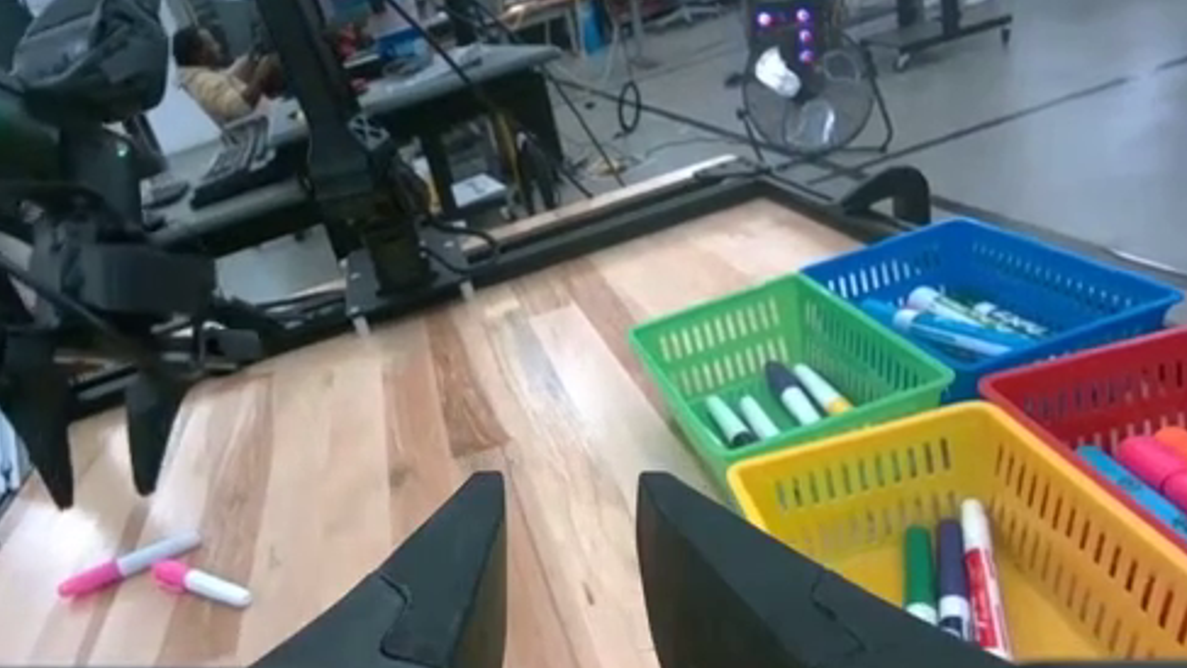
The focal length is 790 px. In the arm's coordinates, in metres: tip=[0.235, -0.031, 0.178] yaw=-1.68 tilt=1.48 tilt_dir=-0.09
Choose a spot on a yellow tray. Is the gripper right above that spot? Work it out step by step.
Yellow tray: pixel (1112, 598)
Going straight down, the gripper lands: below the picture
Error right in the picture ≈ 0.168 m
Error up in the picture ≈ 0.113 m
Picture right, in the arm's axes = (cos(yaw), sin(yaw)) = (cos(-1.68), sin(-1.68)) = (-0.109, -0.994)
Picture up, in the arm's axes = (-sin(yaw), cos(yaw)) = (0.994, -0.109)
Move = error right × picture right + error up × picture up = 0.168 × (-0.109, -0.994) + 0.113 × (0.994, -0.109) = (0.094, -0.179) m
New position = tip + move = (0.235, -0.031) + (0.094, -0.179) = (0.329, -0.210) m
Distance to move = √(0.094² + (-0.179)²) = 0.202 m
Lined up (within 0.02 m)? 0.202 ≥ 0.02, so no
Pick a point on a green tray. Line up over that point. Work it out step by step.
Green tray: pixel (705, 347)
Going straight down, the gripper lands: below the picture
Error right in the picture ≈ 0.085 m
Error up in the picture ≈ 0.345 m
Picture right, in the arm's axes = (cos(yaw), sin(yaw)) = (cos(-1.68), sin(-1.68)) = (-0.109, -0.994)
Picture up, in the arm's axes = (-sin(yaw), cos(yaw)) = (0.994, -0.109)
Move = error right × picture right + error up × picture up = 0.085 × (-0.109, -0.994) + 0.345 × (0.994, -0.109) = (0.334, -0.122) m
New position = tip + move = (0.235, -0.031) + (0.334, -0.122) = (0.569, -0.153) m
Distance to move = √(0.334² + (-0.122)²) = 0.356 m
Already lined up (within 0.02 m)? 0.356 ≥ 0.02, so no
